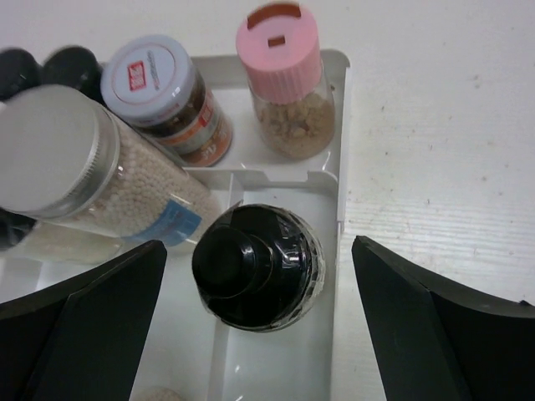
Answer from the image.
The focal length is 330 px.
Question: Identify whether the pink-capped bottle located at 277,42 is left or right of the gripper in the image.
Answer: Right.

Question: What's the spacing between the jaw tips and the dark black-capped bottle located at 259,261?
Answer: Approximately 2.8 cm.

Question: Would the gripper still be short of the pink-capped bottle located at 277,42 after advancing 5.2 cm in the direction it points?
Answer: Yes.

